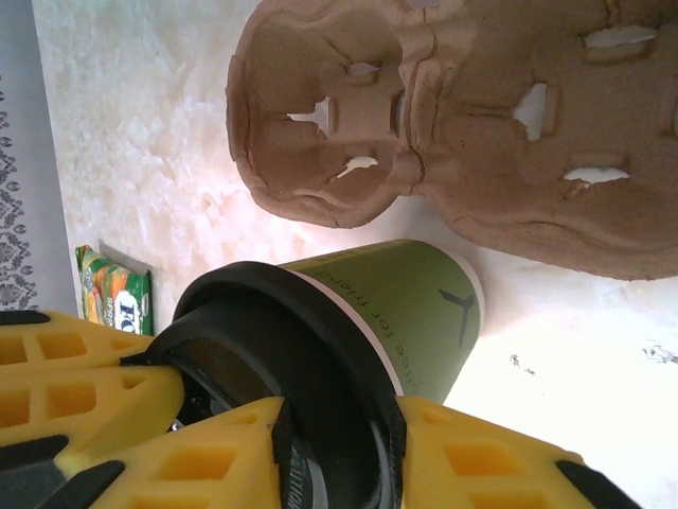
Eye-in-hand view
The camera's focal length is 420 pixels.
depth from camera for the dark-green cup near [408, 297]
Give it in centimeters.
13.5 centimeters
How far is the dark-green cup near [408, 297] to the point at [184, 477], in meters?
0.085 meters
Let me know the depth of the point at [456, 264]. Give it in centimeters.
18.0 centimeters
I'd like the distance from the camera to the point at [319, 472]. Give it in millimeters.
91 millimeters
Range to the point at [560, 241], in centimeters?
12.6 centimeters
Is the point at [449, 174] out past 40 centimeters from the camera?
No
